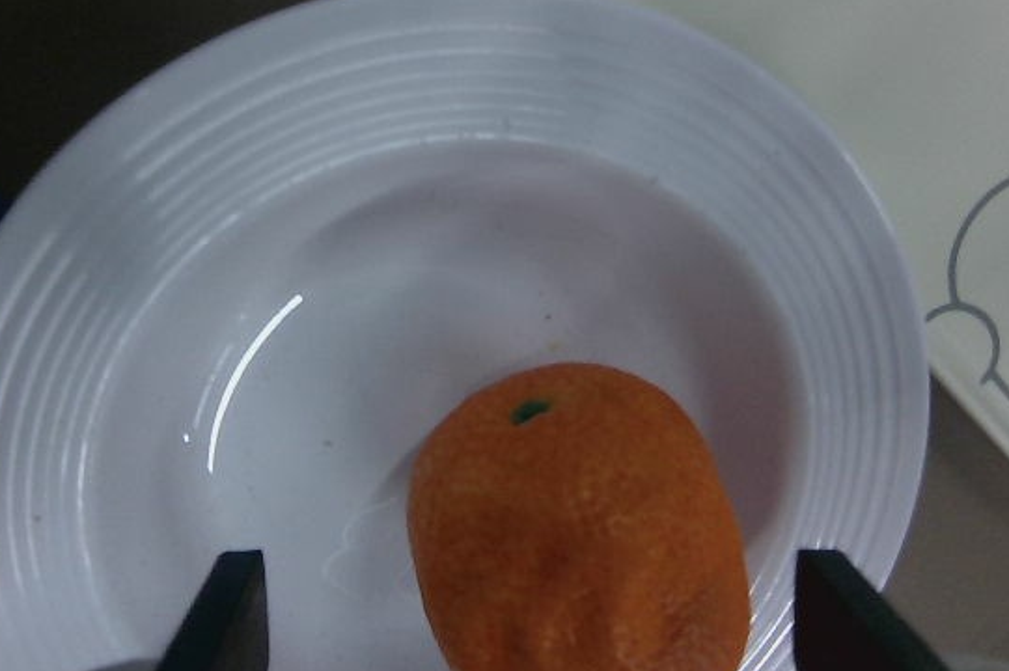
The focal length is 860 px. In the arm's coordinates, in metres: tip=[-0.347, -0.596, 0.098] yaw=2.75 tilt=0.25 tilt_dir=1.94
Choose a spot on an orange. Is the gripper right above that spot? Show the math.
Orange: pixel (575, 534)
Going straight down, the gripper lands at: (442, 374)
Offset right in the picture ≈ 0.022 m
Offset up in the picture ≈ -0.017 m
Picture right, in the arm's axes = (cos(yaw), sin(yaw)) = (cos(2.75), sin(2.75)) = (-0.924, 0.382)
Picture up, in the arm's axes = (-sin(yaw), cos(yaw)) = (-0.382, -0.924)
Move = offset right * picture right + offset up * picture up = 0.022 * (-0.924, 0.382) + (-0.017) * (-0.382, -0.924) = (-0.014, 0.024) m
Target = tip + move = (-0.347, -0.596) + (-0.014, 0.024) = (-0.361, -0.572) m
Length of the move = sqrt((-0.014)^2 + 0.024^2) = 0.028 m
Lined up (within 0.02 m)? 0.028 >= 0.02, so no
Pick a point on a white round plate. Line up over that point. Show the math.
White round plate: pixel (394, 198)
Going straight down, the gripper lands at: (442, 374)
Offset right in the picture ≈ -0.014 m
Offset up in the picture ≈ 0.058 m
Picture right, in the arm's axes = (cos(yaw), sin(yaw)) = (cos(2.75), sin(2.75)) = (-0.924, 0.382)
Picture up, in the arm's axes = (-sin(yaw), cos(yaw)) = (-0.382, -0.924)
Move = offset right * picture right + offset up * picture up = -0.014 * (-0.924, 0.382) + 0.058 * (-0.382, -0.924) = (-0.009, -0.059) m
Target = tip + move = (-0.347, -0.596) + (-0.009, -0.059) = (-0.356, -0.655) m
Length of the move = sqrt((-0.009)^2 + (-0.059)^2) = 0.060 m
Lined up already (within 0.02 m)? 0.060 >= 0.02, so no
